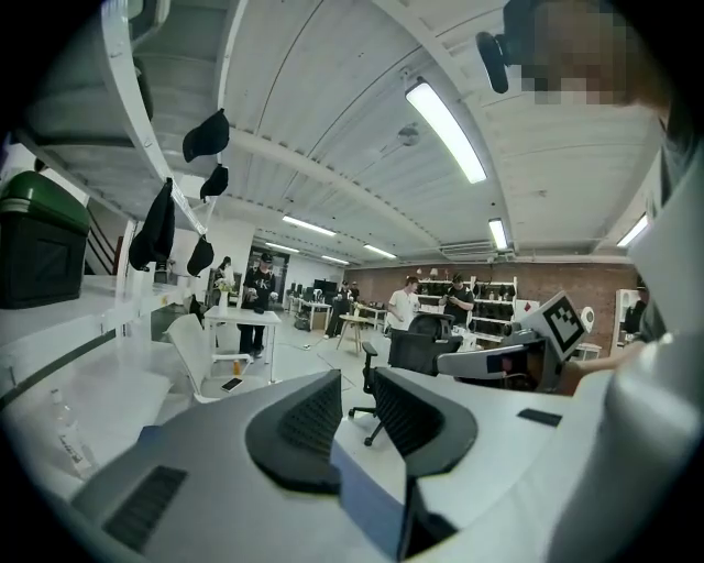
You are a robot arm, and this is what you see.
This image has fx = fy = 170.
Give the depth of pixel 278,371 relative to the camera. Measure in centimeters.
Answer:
198.9 centimeters
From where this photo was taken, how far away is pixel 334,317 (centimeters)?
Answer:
360.1 centimeters
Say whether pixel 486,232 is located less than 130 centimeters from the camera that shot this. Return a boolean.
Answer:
False
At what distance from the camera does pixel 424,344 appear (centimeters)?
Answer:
93.3 centimeters
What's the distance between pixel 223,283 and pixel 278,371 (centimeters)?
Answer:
133.7 centimeters
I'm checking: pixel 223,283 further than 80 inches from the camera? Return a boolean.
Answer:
False
